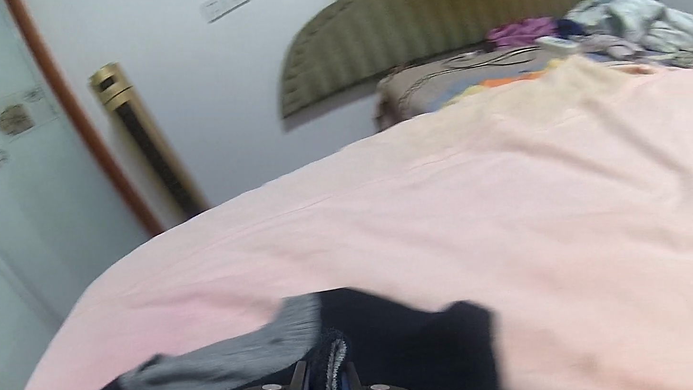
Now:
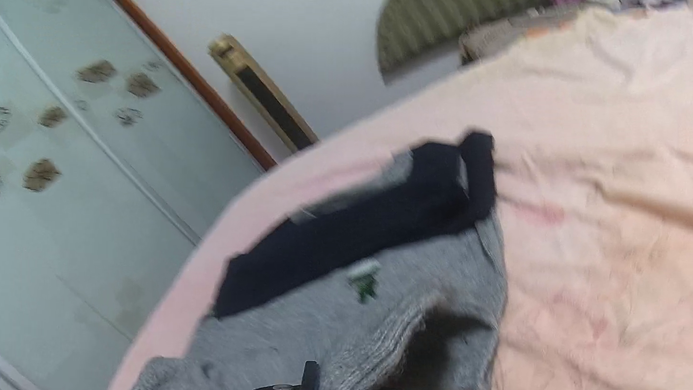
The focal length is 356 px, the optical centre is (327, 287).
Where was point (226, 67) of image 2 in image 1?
[107, 103]
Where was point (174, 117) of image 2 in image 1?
[46, 161]
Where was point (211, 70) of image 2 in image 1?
[91, 105]
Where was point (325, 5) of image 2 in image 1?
[228, 33]
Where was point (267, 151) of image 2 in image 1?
[148, 205]
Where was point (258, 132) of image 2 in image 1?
[139, 181]
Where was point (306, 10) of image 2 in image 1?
[206, 39]
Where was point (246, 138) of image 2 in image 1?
[125, 188]
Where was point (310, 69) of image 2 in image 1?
[202, 110]
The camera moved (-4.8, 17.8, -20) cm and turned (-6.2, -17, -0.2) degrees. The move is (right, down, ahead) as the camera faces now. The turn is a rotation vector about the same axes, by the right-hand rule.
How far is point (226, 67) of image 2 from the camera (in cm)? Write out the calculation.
Same point in image 1: (107, 103)
Lens distortion: too large to triangulate
Estimated depth ~ 128.9 cm
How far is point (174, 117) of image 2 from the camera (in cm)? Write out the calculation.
Same point in image 1: (46, 161)
Lens distortion: too large to triangulate
Estimated depth ~ 140.0 cm
